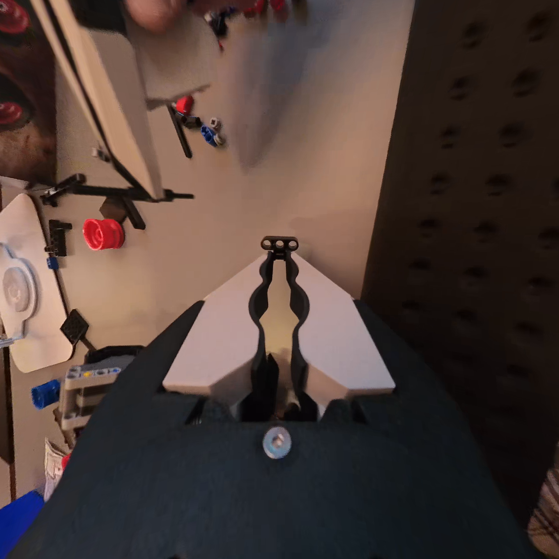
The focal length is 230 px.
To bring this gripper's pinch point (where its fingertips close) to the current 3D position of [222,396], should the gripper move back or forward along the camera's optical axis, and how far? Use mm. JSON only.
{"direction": "back", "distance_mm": 86}

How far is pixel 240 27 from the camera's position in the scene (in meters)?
0.17

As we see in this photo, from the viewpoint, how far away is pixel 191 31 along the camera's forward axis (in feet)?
0.33

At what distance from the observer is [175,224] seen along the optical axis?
0.22 metres

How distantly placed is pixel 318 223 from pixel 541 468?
0.17 m

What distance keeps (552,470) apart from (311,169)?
0.22m

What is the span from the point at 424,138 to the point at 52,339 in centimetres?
44.7

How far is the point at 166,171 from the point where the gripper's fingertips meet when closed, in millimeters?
148

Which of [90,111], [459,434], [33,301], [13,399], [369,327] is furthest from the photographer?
[13,399]

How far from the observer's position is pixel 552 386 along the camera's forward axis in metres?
0.11

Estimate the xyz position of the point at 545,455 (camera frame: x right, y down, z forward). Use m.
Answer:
(0.126, 0.084, 0.111)

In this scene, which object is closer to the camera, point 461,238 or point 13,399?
point 461,238

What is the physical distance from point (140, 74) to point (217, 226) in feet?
0.36

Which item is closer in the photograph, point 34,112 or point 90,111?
point 90,111

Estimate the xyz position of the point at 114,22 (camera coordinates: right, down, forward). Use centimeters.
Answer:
(-5.6, -8.8, 8.0)

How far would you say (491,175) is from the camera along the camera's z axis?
11.0 cm

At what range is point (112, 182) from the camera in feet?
0.80

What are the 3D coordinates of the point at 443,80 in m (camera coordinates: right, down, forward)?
(0.080, -0.097, 0.115)

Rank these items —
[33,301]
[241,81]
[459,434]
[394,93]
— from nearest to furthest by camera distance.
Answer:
[459,434]
[394,93]
[241,81]
[33,301]

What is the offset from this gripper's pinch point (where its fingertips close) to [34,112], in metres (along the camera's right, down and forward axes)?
(-0.264, -0.164, 0.101)

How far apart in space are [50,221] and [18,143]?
0.08m

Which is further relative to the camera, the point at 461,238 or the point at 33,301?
the point at 33,301

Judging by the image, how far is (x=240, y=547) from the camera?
3.7cm

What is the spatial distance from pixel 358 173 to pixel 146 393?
16.0 cm

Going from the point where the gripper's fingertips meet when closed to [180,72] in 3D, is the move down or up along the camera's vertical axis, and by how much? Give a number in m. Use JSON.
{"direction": "up", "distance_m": 0.077}

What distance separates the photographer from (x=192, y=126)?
19.4 cm

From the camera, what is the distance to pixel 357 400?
2.40 inches
